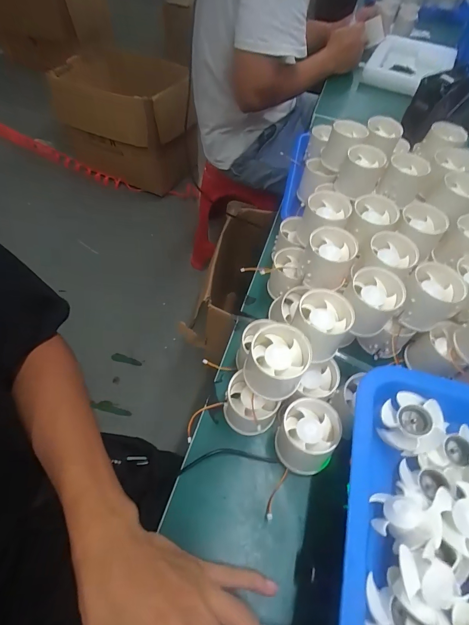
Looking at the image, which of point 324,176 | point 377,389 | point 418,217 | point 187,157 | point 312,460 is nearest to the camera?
point 377,389

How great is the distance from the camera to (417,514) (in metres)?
0.22

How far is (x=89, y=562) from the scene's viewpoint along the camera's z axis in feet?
0.81

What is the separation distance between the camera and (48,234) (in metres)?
1.54

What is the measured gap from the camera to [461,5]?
1.11 meters

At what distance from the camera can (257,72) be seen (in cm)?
67.3

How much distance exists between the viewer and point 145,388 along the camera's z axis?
1.11 metres

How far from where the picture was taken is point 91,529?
265 millimetres

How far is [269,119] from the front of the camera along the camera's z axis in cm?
85.4

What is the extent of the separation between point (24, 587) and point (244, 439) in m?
0.28

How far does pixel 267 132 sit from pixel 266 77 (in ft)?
0.60

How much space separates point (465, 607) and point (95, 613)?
0.776 ft

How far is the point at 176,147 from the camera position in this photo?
1.33m

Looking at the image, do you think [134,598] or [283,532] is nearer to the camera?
[134,598]

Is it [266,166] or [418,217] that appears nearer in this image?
[418,217]

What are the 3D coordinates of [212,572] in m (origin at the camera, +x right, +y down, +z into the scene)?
(-0.018, 0.208, 0.264)

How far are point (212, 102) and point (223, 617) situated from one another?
945 millimetres

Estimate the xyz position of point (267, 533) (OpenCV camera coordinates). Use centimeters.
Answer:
(2.9, 19.7, 29.4)

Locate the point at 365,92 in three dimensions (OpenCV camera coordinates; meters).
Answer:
(0.305, -0.513, 0.768)

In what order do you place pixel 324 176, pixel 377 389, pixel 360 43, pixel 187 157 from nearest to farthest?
1. pixel 377 389
2. pixel 324 176
3. pixel 360 43
4. pixel 187 157

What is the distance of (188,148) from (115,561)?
135.9 centimetres

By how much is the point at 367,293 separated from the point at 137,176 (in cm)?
142.3

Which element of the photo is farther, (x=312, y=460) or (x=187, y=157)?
(x=187, y=157)
